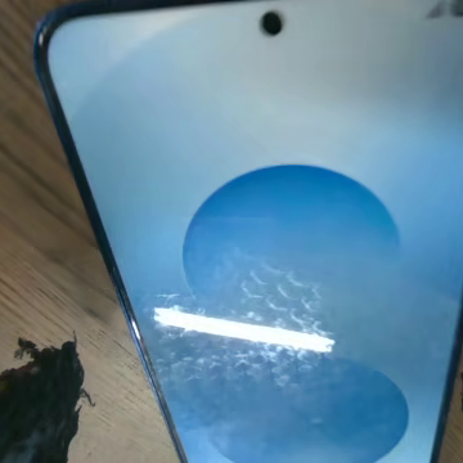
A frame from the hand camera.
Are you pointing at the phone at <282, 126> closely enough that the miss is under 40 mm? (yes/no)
no
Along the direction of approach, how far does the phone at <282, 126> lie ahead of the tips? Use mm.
The phone at <282, 126> is 6 mm ahead.
